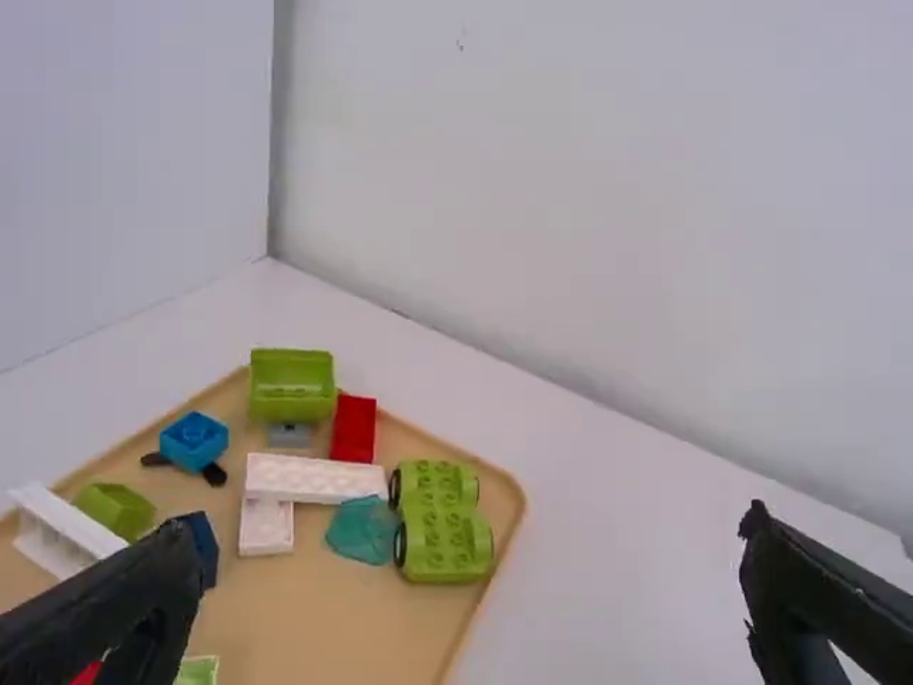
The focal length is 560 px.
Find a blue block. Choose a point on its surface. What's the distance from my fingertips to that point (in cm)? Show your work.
Where the fingertips would meet: at (471, 550), depth ≈ 9.5 cm
Blue block: at (194, 441), depth ≈ 37.8 cm
Ahead = object depth − fingertip depth = 37.8 − 9.5 = 28.3 cm
Right of the fingertips ≈ -18.7 cm
Down from the fingertips ≈ 2.9 cm
Total distance = √(ahead² + right² + down²) = √(28.3² + (-18.7)² + 2.9²) = 34.0 cm
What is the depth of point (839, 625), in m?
0.070
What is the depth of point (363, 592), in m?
0.344
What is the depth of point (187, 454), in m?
0.373
